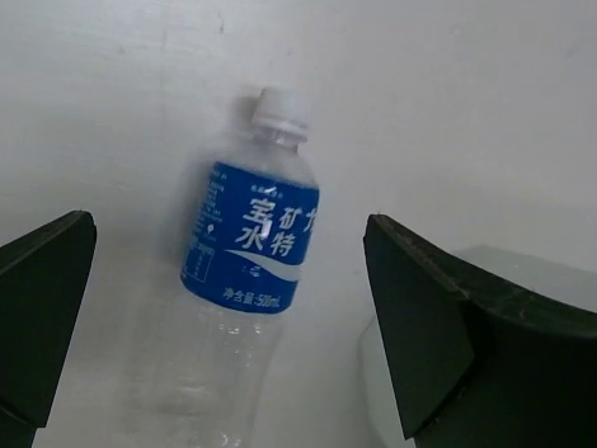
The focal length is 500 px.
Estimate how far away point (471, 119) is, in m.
0.34
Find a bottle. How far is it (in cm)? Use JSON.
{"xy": [212, 342], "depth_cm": 31.2}
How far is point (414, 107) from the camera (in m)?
0.33
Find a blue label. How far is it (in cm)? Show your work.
Location: (255, 221)
Edges: (231, 307), (267, 176)
Size in the image = sqrt((267 - 231)**2 + (307 - 176)**2) = 136 px
Physical size ~ 6.7 cm
Distance = focal length * physical size / size in the image = 500 * 6.7 / 136 = 24.6 cm
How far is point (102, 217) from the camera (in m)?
0.28
